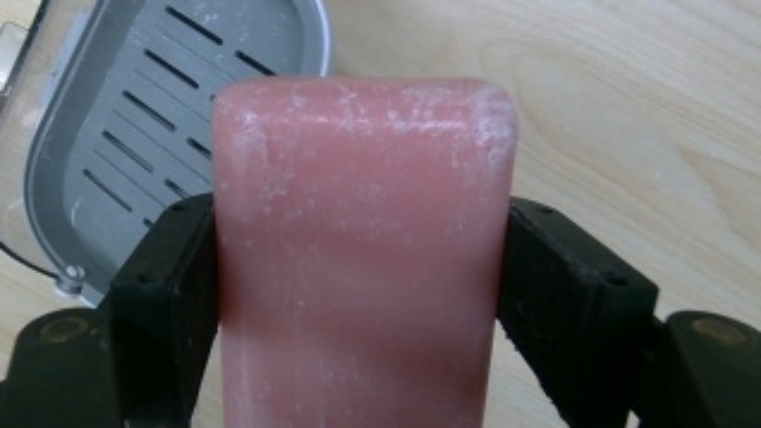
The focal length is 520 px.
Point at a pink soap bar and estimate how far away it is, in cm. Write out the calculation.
Location: (362, 163)
Opposite edges: (221, 272), (498, 272)
Size in pixels = 498 - 221 = 277 px
True size: about 4.6 cm
Distance from the camera = focal length * true size / size in pixels = 520 * 4.6 / 277 = 8.6 cm
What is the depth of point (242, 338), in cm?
8.7
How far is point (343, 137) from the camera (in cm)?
7.8
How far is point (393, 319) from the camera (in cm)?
8.5
